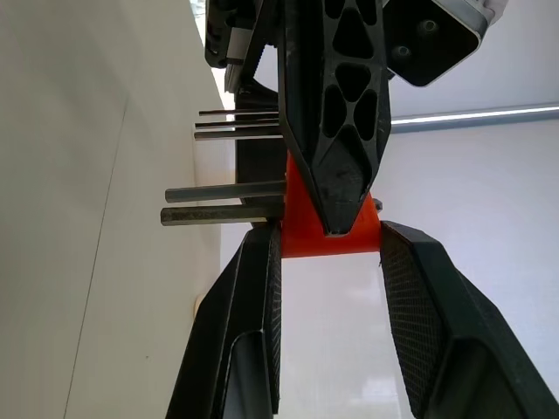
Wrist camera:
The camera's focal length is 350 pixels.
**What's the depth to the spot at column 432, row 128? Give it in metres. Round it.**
0.93 metres

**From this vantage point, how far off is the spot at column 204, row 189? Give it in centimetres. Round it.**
11 centimetres

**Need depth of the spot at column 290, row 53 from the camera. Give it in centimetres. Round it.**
8 centimetres

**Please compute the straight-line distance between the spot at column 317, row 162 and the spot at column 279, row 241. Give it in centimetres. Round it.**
2 centimetres

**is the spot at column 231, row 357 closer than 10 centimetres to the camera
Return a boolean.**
true

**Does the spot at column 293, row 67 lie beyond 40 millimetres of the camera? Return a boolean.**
true

